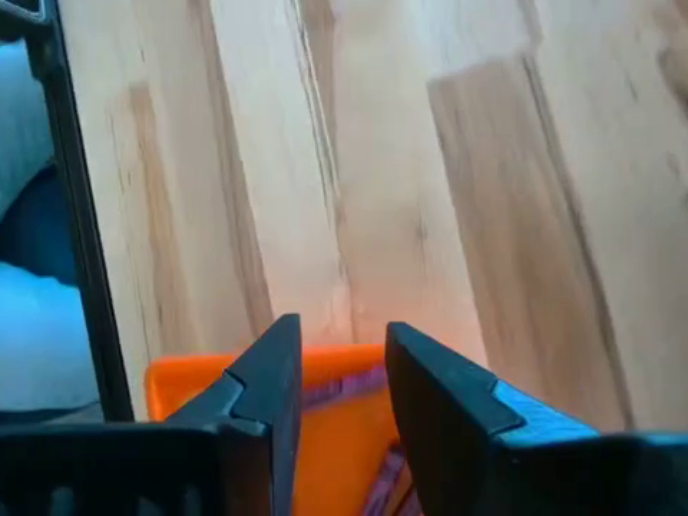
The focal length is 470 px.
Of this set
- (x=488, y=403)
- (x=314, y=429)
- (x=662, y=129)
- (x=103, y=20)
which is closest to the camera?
(x=488, y=403)

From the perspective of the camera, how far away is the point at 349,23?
7.76 inches

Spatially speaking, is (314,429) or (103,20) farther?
(103,20)

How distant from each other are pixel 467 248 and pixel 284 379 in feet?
0.423

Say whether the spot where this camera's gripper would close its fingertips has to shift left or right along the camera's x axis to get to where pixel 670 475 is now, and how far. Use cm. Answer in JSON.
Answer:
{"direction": "right", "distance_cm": 2.3}

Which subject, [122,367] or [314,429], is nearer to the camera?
[314,429]

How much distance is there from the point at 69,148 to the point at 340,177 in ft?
0.535

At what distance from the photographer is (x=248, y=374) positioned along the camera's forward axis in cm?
7.3

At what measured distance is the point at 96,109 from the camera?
0.243 m

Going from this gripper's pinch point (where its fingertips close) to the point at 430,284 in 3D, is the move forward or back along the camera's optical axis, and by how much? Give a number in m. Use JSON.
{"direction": "forward", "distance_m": 0.081}

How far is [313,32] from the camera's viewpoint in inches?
7.97

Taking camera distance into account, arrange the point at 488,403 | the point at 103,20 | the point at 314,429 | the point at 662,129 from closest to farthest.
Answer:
the point at 488,403
the point at 662,129
the point at 314,429
the point at 103,20

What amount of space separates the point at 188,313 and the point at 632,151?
7.86 inches

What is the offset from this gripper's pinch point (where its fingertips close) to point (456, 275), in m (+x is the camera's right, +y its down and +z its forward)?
(0.041, -0.011, 0.078)

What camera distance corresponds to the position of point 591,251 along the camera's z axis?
172 mm

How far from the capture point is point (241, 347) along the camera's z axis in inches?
8.67

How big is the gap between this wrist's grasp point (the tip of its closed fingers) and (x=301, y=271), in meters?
0.102

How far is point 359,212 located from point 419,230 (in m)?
0.027

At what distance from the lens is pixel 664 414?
16.7 cm

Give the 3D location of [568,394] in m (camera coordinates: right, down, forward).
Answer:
(0.082, 0.051, 0.176)

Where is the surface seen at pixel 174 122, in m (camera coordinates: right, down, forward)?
(-0.086, -0.068, 0.227)

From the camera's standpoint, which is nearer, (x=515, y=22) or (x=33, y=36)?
(x=515, y=22)

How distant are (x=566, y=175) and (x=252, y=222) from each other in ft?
0.429

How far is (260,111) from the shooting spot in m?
0.212

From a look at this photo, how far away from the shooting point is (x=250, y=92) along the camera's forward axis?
0.213m

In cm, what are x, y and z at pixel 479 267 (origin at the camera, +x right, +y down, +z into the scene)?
(5.2, 0.4, 18.5)

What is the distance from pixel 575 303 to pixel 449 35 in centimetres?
11.3
